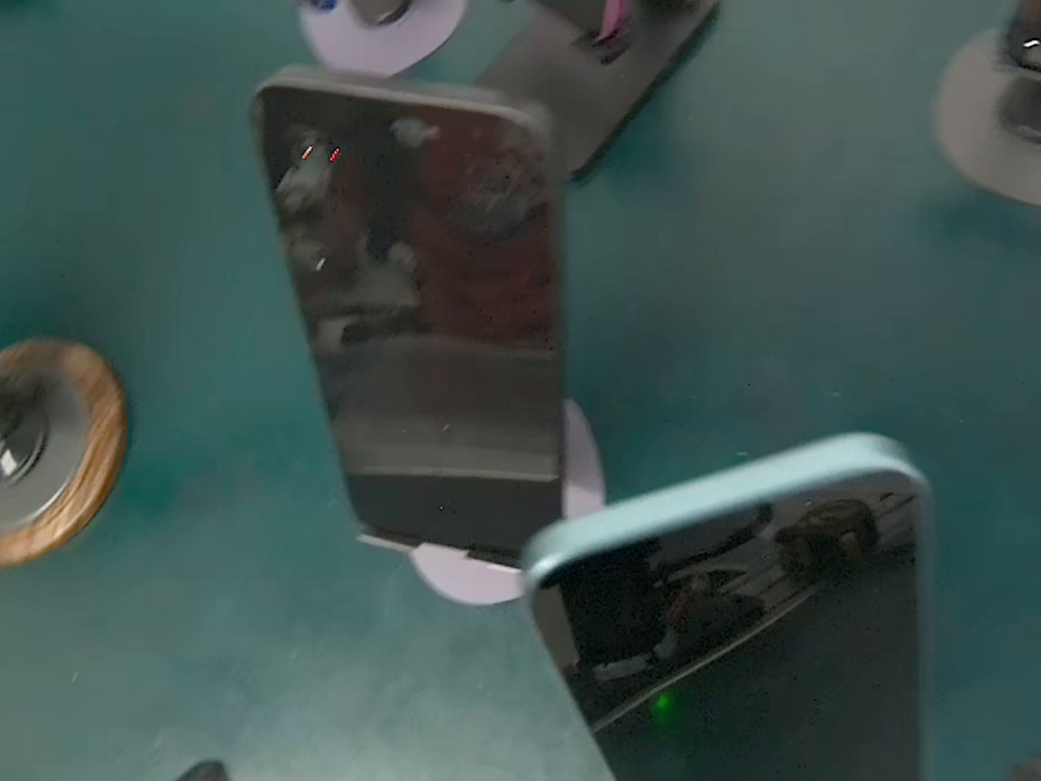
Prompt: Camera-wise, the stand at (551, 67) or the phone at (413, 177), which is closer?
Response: The phone

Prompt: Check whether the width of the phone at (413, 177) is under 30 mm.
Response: No

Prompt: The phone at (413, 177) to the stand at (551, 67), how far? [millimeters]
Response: About 215 mm

